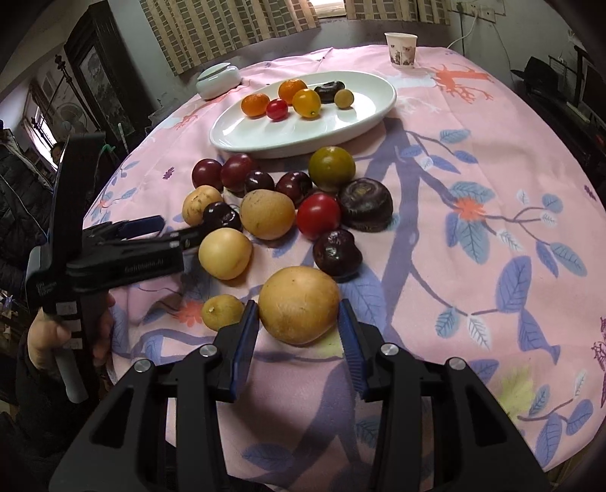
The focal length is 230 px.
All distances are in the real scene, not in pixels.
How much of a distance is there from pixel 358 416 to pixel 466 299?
0.311 feet

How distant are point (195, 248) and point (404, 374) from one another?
0.194 metres

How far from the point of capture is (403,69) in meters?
0.342

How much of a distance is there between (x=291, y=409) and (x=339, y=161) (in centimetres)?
16.8

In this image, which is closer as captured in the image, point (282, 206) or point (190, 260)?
point (282, 206)

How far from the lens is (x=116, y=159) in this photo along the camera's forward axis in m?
1.353

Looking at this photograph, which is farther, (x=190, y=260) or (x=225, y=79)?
(x=225, y=79)

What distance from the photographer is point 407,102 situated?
0.259 metres

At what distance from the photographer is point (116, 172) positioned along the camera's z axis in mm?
419

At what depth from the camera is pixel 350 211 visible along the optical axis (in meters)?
0.159

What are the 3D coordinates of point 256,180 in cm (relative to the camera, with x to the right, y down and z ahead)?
(-3.7, -5.7, 19.0)

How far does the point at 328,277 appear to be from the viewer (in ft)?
0.410

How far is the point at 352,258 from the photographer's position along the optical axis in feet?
0.447

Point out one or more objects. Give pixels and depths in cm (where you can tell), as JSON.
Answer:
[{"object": "large yellow fruit", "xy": [299, 305], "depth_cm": 11.1}, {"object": "small yellow fruit", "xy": [222, 312], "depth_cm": 13.3}, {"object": "white oval plate", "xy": [235, 140], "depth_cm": 29.0}, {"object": "paper cup", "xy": [402, 49]}, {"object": "pale lidded jar", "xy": [219, 80], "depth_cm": 49.9}]

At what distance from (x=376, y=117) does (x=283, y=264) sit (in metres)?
0.169

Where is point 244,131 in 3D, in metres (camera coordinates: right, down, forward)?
(-0.081, -0.169, 0.305)

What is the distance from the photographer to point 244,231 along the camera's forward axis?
0.623ft

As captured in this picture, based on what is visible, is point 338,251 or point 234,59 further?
point 234,59
